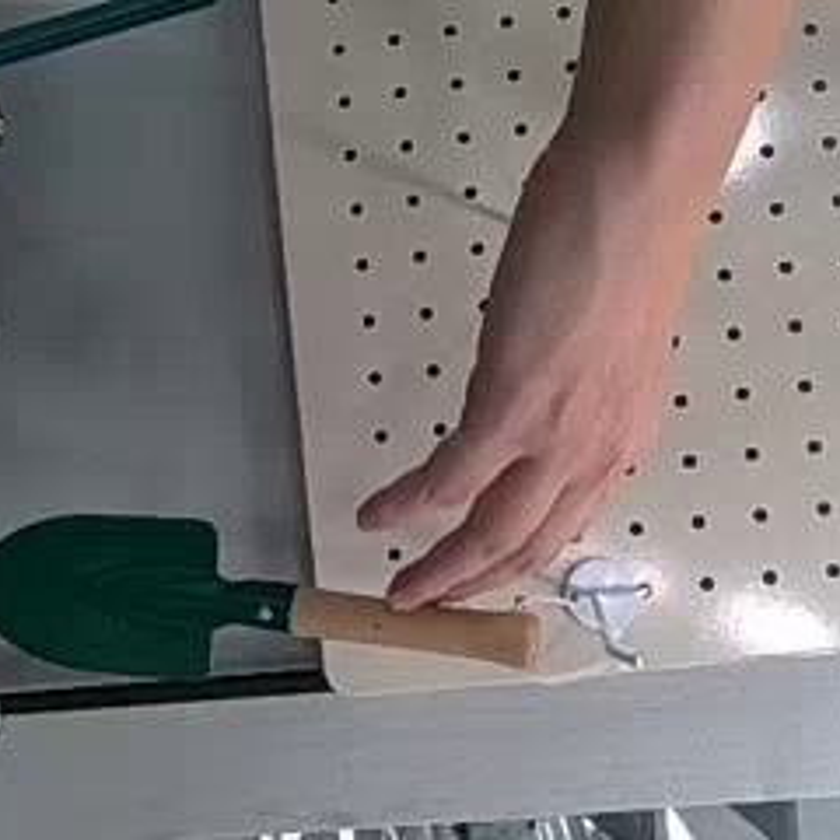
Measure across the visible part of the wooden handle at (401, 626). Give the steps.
Actual size ≈ 8.9 cm
Edges: (291, 614), (538, 642)
Size in the image = sqrt((538 - 291)^2 + (642 - 614)^2) = 249 px
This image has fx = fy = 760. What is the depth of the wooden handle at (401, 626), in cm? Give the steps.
Depth = focal length * actual size / size in the image = 760 * 8.9 / 249 = 27.2 cm
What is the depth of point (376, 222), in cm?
38.2
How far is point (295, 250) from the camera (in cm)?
38.5
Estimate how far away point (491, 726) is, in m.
0.385
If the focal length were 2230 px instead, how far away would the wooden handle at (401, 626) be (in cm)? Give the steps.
Depth = focal length * actual size / size in the image = 2230 * 8.9 / 249 = 79.7 cm
